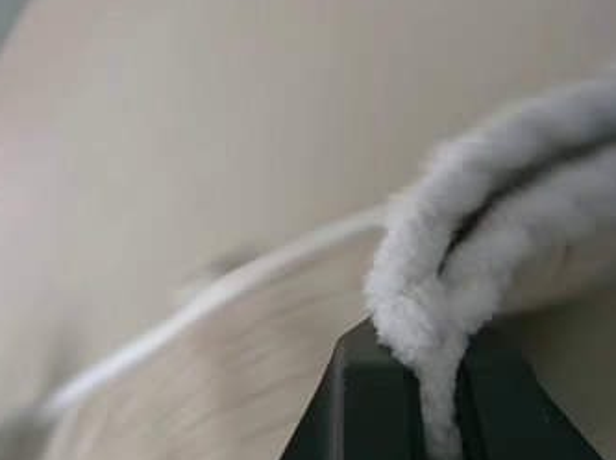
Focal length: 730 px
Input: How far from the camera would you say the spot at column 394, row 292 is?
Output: 7.7 centimeters.
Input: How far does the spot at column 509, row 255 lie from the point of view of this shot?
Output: 8.2 centimeters.
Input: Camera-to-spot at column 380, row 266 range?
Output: 8.0 centimeters.
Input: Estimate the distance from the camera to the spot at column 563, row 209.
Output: 8.4 centimeters.
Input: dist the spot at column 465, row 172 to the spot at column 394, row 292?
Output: 1.7 centimeters.
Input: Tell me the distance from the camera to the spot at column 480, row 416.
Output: 6.7 centimeters.
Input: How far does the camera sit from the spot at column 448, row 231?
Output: 8.2 centimeters.
